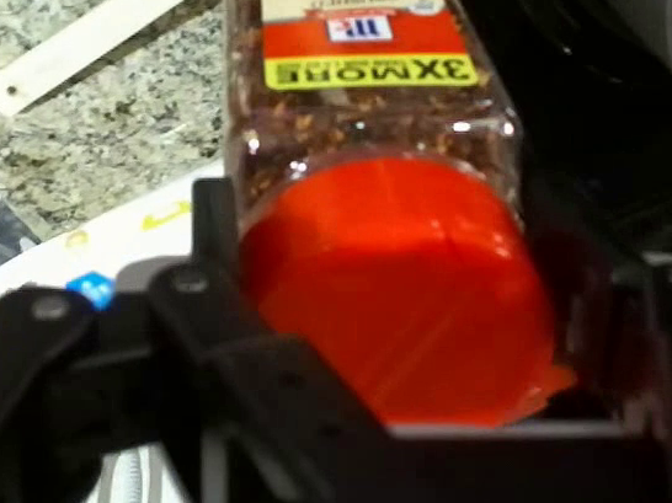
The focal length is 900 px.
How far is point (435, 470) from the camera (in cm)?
8.9
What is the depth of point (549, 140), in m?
0.50
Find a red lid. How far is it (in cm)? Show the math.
Position in the image: (385, 258)
Opposite edges: (295, 182), (544, 399)
Size in pixels = √((544 - 295)² + (399 - 182)²) = 330 px
Physical size ≈ 5.5 cm
Distance = focal length · physical size / size in pixels = 900 · 5.5 / 330 = 15.0 cm
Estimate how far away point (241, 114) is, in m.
0.16
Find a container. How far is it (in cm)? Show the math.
Position in the image: (374, 123)
Opposite edges: (238, 189), (517, 153)
Size in pixels = √((517 - 238)² + (189 - 153)²) = 281 px
Physical size ≈ 4.9 cm
Distance = focal length · physical size / size in pixels = 900 · 4.9 / 281 = 15.7 cm
